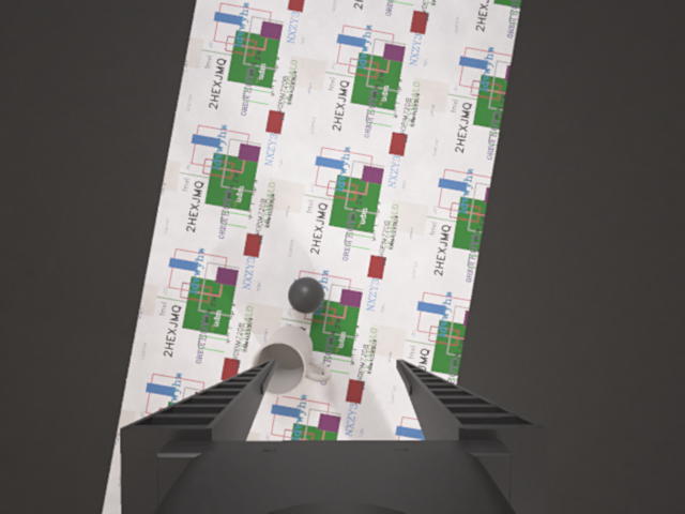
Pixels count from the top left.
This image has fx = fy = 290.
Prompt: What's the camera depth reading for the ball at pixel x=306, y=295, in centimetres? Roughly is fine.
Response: around 42 centimetres

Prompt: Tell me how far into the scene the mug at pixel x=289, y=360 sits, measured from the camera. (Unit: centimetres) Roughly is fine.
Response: around 47 centimetres

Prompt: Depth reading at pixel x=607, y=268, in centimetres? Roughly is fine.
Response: around 132 centimetres

